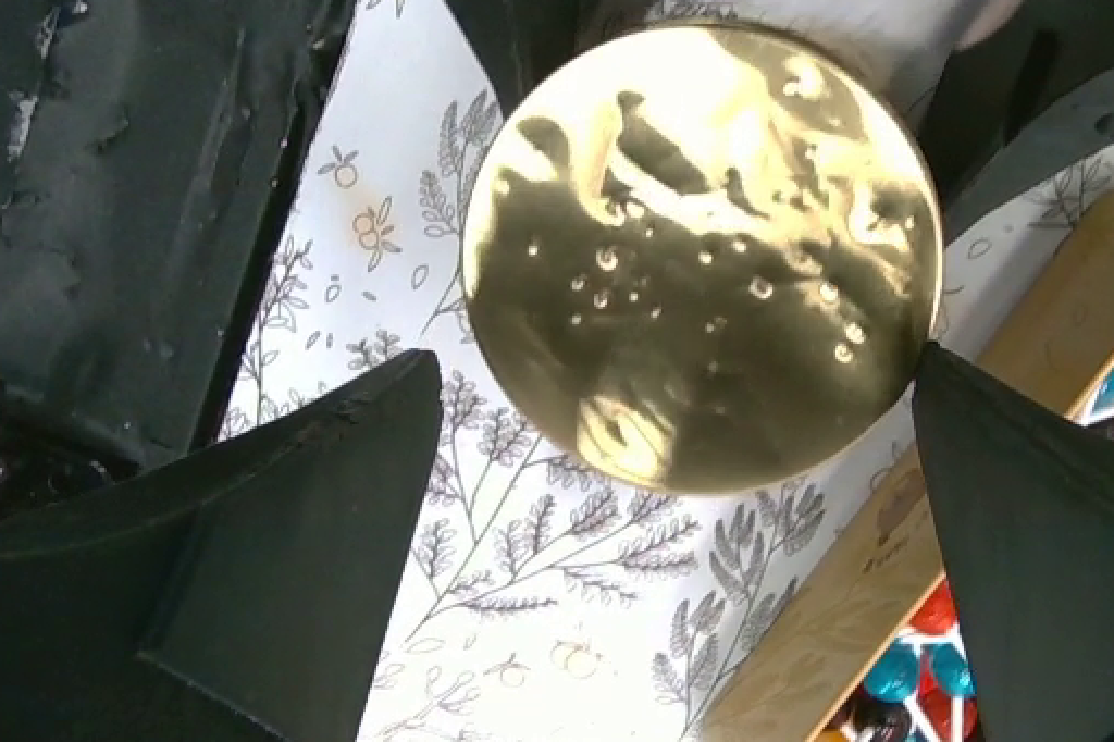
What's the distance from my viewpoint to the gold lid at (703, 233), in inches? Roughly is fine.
About 6 inches.
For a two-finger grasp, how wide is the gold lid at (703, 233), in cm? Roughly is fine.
Somewhere near 8 centimetres.
